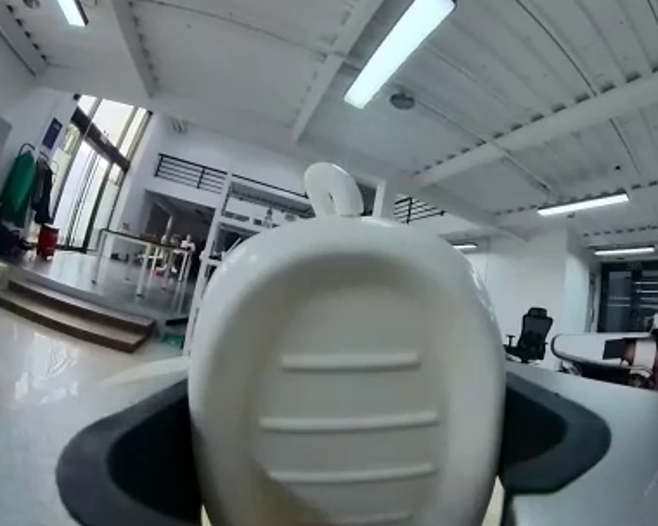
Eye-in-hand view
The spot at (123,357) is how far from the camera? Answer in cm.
The range from the camera to the spot at (123,357) is 182.6cm.
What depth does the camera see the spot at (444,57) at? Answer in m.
Relative to the camera, the spot at (444,57) sits at a depth of 1.500m.
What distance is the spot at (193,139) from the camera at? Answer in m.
Relative to the camera, the spot at (193,139) sits at a depth of 4.906m.
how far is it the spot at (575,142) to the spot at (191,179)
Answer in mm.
The real-world distance between the spot at (575,142) and the spot at (191,179) is approximately 6191mm.
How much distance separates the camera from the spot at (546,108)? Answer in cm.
Seen from the camera, the spot at (546,108) lies at a depth of 159.4cm.
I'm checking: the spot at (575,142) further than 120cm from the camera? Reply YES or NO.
YES
